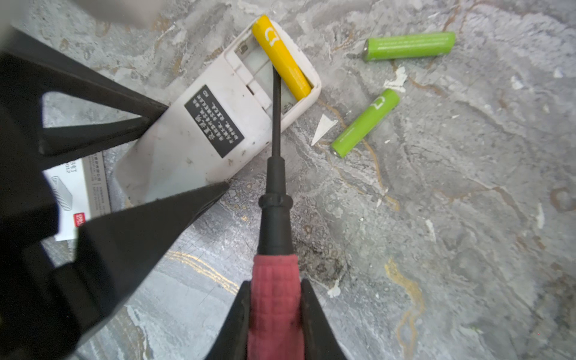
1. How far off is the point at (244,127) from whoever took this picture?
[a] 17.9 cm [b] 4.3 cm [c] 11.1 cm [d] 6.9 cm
[c] 11.1 cm
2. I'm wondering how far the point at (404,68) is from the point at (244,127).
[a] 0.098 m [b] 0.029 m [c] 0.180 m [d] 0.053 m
[a] 0.098 m
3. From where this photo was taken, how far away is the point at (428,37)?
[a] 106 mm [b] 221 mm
[a] 106 mm
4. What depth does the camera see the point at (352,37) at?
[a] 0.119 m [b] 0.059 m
[a] 0.119 m
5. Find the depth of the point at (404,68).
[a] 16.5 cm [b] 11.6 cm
[b] 11.6 cm
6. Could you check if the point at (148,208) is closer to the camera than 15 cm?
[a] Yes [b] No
[a] Yes
